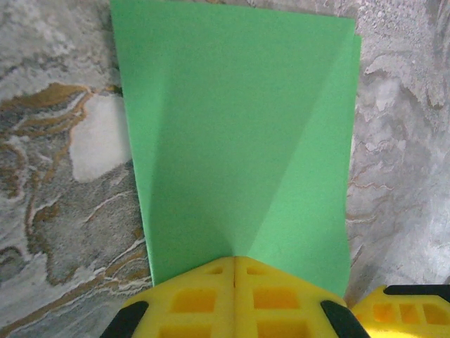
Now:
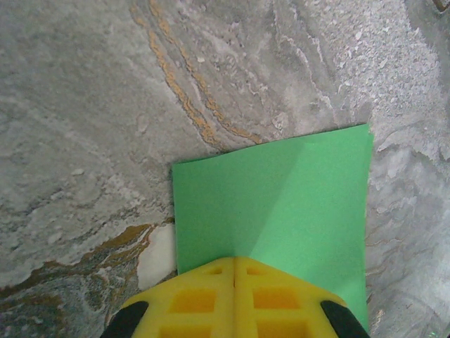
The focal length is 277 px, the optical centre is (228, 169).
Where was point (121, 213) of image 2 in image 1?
[40, 60]
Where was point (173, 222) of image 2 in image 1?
[119, 95]
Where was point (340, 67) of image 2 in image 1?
out of view
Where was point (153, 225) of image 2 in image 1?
[90, 90]
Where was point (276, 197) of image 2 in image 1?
[252, 96]
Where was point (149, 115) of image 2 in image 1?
out of view
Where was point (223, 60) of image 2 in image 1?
out of view
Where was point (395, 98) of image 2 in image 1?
[382, 13]
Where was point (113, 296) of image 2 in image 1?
[36, 183]
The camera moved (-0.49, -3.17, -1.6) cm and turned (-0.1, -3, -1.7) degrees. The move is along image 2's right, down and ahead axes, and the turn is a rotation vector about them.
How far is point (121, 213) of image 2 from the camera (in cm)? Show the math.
Same point in image 1: (40, 60)
Lens distortion: small
Without the rotation = (40, 60) rotated by (0.1, 3, 1.7) degrees = (64, 58)
Parallax in y = 58 - 213 = -155 px
Pixels from centre = 58 - 169 = -111 px
Depth = (focal length × move down - pixels from centre × move ahead) / parallax = (277 × (-3.17) - (-111) × (-1.6)) / (-155) = (-878.09 - 177.6) / (-155) = -1055.69 / (-155) = 6.8 cm
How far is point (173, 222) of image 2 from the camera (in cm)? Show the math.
Same point in image 1: (119, 95)
Lens distortion: small
Without the rotation = (119, 95) rotated by (0.1, 3, 1.7) degrees = (138, 93)
Parallax in y = 93 - 222 = -129 px
Pixels from centre = 93 - 169 = -76 px
Depth = (focal length × move down - pixels from centre × move ahead) / parallax = (277 × (-3.17) - (-76) × (-1.6)) / (-129) = (-878.09 - 121.6) / (-129) = -999.69 / (-129) = 7.7 cm
